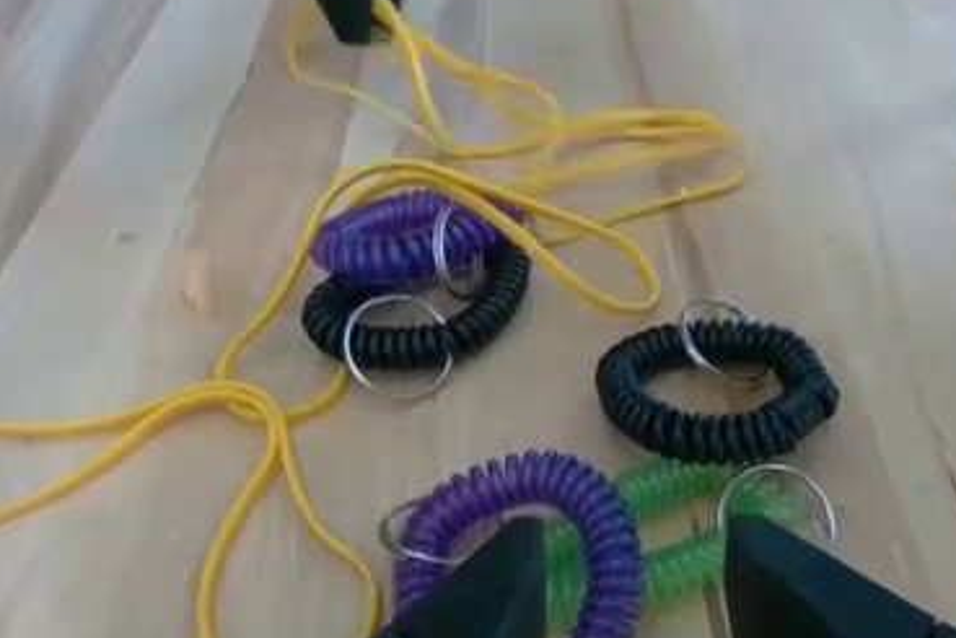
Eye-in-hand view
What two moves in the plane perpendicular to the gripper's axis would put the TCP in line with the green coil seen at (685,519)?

Right 11 millimetres; down 21 millimetres.

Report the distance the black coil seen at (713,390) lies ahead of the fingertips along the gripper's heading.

About 88 millimetres.

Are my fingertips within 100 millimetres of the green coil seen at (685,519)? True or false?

True.

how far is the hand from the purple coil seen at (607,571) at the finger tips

About 36 millimetres.

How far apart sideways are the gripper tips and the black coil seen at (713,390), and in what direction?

Right 21 millimetres.

